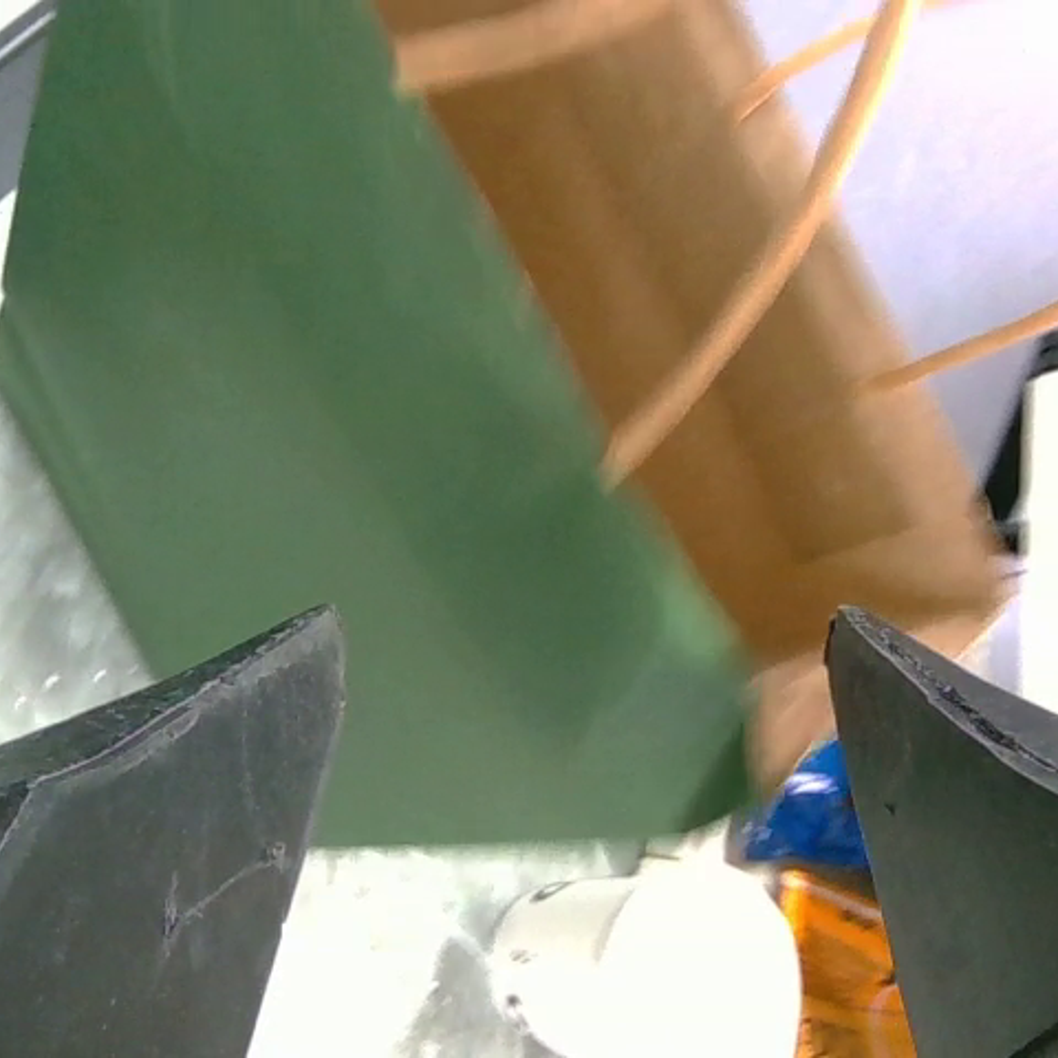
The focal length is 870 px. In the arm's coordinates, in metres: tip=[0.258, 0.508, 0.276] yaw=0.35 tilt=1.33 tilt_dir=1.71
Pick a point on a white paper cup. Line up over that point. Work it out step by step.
White paper cup: at (660, 964)
Going straight down, the gripper lands at: (551, 642)
Error right in the image ≈ 0.143 m
Error up in the image ≈ -0.070 m
Image right, in the arm's axes = (cos(yaw), sin(yaw)) = (cos(0.35), sin(0.35)) = (0.939, 0.343)
Image up, in the arm's axes = (-sin(yaw), cos(yaw)) = (-0.343, 0.939)
Move = error right × image right + error up × image up = 0.143 × (0.939, 0.343) + (-0.070) × (-0.343, 0.939) = (0.158, -0.017) m
New position = tip + move = (0.258, 0.508) + (0.158, -0.017) = (0.416, 0.491) m
Distance to move = √(0.158² + (-0.017)²) = 0.159 m
Already lined up (within 0.02 m)? 0.159 ≥ 0.02, so no
